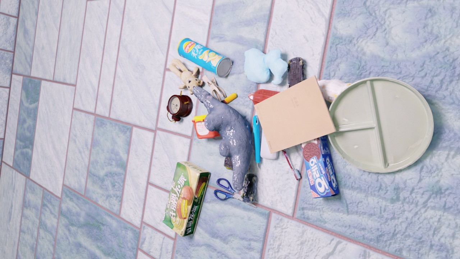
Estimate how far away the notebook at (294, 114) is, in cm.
88.1
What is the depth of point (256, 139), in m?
1.004
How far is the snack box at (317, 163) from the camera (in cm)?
87.8
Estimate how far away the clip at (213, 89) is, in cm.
111.9
